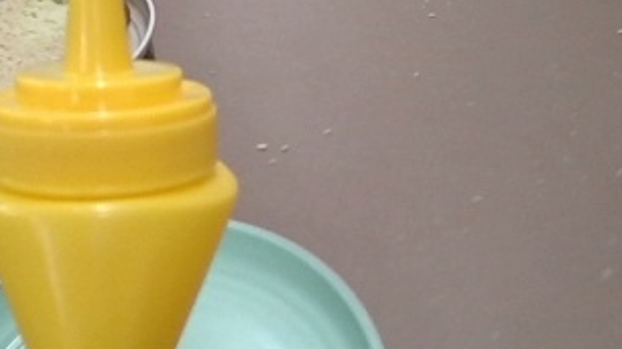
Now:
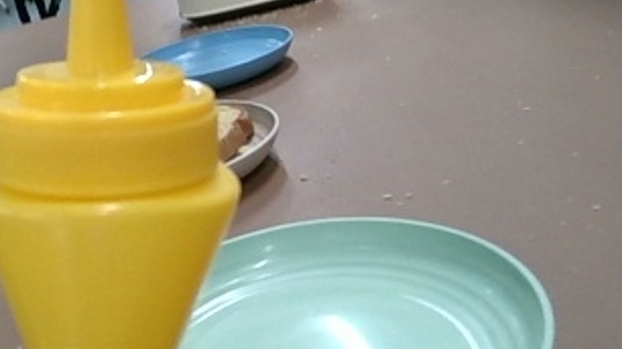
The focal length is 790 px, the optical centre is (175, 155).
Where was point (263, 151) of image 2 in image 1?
hidden
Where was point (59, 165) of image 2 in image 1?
moved
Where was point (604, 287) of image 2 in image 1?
[462, 332]
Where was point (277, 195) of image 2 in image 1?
hidden
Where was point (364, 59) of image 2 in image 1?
out of view
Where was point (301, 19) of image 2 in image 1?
out of view
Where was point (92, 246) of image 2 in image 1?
moved
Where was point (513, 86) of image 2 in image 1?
out of view
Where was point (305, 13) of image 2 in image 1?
out of view
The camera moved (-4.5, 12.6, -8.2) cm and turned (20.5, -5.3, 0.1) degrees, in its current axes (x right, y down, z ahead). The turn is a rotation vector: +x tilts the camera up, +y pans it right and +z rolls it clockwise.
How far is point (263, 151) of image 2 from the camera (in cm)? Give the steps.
In image 1: hidden, so can't triangulate
Estimated depth ≈ 57.6 cm
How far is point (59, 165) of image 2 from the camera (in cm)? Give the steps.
In image 1: it moved, so can't triangulate
Estimated depth ≈ 11.2 cm
